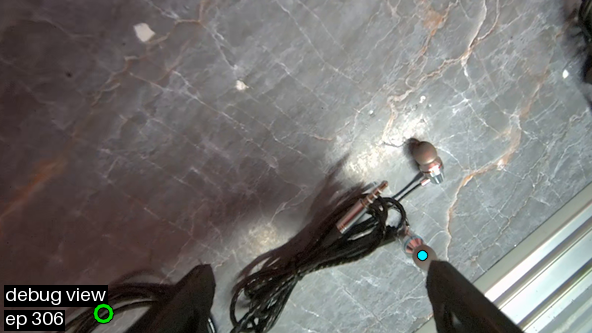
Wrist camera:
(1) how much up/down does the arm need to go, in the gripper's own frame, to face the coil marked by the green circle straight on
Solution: 3.4 centimeters down.
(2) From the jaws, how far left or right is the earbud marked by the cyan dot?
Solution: 5.3 centimeters to the right.
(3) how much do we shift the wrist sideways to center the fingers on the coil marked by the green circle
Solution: 10.1 centimeters to the left.
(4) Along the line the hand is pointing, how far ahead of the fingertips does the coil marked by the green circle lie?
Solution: 0.6 centimeters.
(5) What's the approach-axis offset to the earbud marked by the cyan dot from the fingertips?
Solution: 2.8 centimeters.
